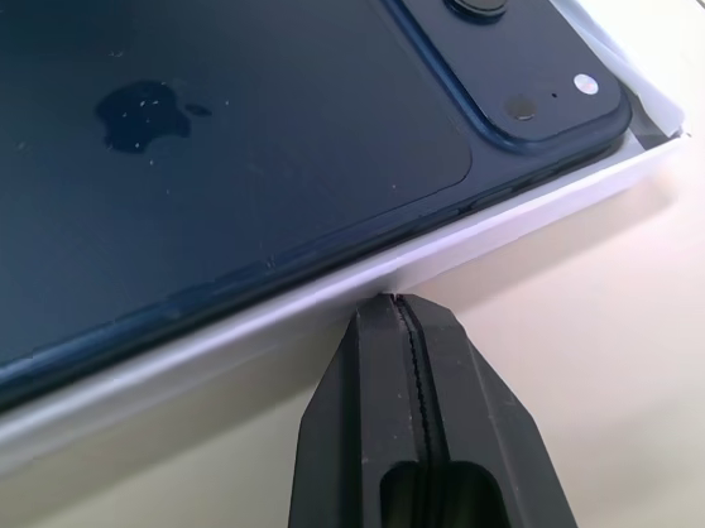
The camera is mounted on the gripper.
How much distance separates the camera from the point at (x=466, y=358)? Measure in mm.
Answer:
Looks like 70 mm.
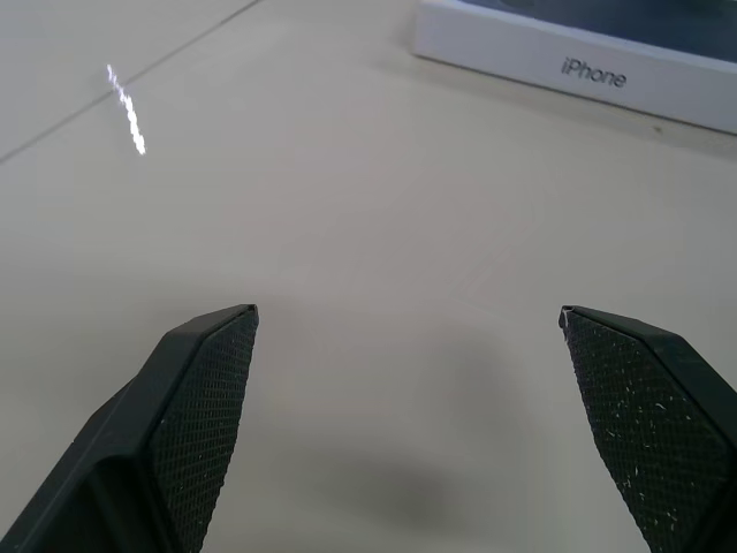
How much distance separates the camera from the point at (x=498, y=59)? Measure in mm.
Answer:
Looks like 215 mm.
